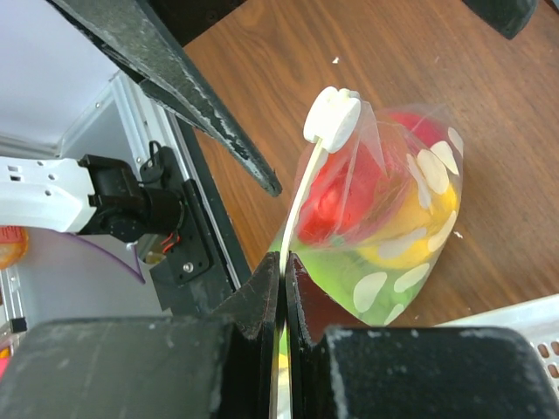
<question>From this vantage point, how far off is the spot at (410,219)?</question>
<answer>Approx. 18.6 cm</answer>
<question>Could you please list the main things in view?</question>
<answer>colourful plastic bag, pale stick with white end, robot arm parts, white perforated item, wooden surface</answer>
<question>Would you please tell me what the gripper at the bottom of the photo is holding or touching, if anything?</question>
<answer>a thin, pale stick</answer>
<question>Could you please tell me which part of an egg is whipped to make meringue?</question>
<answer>the egg white</answer>
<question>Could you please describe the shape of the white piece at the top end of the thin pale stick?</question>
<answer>It is rounded, with a flat, disc-like face.</answer>
<question>How far apart, point to point, are pixel (402,79) and the spot at (410,219)?</question>
<answer>Approx. 22.5 cm</answer>
